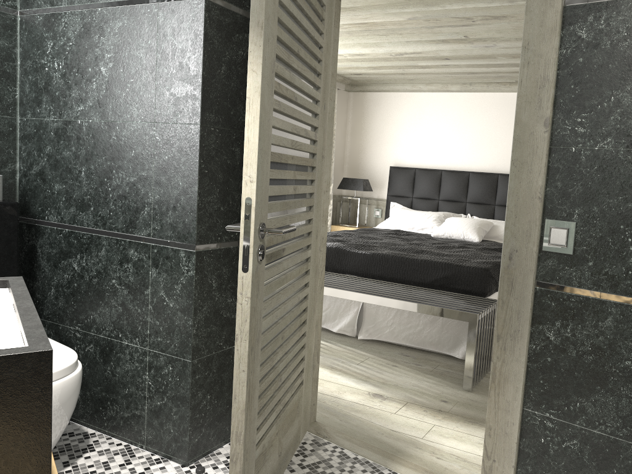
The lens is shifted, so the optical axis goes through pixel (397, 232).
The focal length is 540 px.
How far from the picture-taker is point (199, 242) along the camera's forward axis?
2.50m

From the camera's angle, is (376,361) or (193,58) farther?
(376,361)

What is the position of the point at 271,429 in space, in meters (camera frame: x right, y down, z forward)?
(-0.54, 0.85, 2.33)

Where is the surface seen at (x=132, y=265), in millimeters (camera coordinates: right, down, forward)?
(-1309, 159, 2669)

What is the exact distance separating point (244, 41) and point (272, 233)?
1173 millimetres

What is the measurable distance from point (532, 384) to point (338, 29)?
2.08 meters

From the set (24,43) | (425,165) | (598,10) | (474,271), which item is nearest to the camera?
(598,10)

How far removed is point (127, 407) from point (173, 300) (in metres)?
0.67

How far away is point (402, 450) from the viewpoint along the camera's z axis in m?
2.91

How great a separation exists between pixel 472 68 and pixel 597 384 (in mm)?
4865

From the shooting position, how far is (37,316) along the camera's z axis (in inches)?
51.4

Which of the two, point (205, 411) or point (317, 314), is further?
point (317, 314)

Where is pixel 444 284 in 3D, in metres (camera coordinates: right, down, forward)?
(0.40, 0.44, 4.52)

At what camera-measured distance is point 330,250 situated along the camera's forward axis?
498 cm

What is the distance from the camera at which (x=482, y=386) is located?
3.93 metres

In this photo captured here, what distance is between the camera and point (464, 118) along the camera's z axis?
737 centimetres

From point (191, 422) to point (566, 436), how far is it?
5.63 ft

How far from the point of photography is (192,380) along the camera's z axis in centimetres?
256

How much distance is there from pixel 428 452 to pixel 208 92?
2.14 meters

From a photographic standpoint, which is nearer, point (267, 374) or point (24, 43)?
point (267, 374)

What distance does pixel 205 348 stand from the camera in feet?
8.56

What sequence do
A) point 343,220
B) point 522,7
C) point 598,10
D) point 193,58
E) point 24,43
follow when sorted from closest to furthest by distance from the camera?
point 598,10 → point 193,58 → point 24,43 → point 522,7 → point 343,220

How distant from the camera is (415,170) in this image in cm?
762
